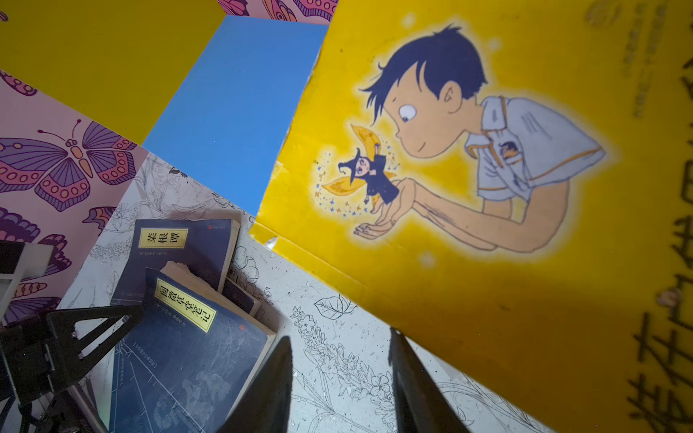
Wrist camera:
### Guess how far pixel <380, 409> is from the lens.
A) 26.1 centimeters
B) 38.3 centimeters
A

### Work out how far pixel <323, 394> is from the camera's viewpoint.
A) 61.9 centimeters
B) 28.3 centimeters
B

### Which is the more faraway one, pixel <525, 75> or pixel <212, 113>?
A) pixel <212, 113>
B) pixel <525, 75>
A

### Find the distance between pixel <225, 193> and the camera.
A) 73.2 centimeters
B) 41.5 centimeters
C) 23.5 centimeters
C

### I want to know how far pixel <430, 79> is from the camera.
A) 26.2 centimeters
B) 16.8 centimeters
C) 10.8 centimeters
C

